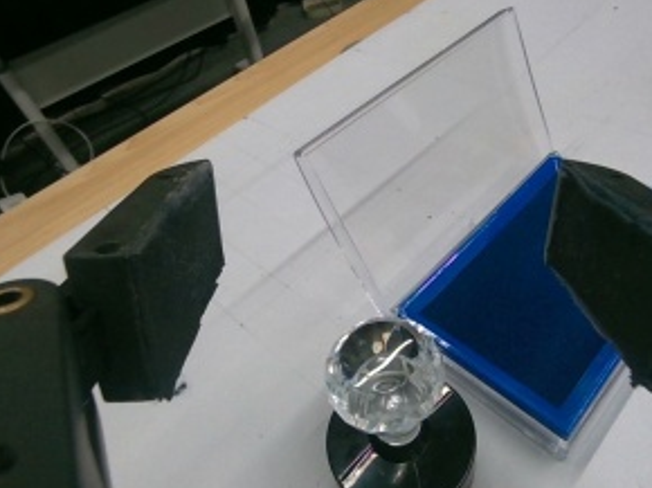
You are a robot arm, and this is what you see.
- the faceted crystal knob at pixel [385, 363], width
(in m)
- 0.032m
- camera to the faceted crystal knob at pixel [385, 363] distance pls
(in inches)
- 5.5in
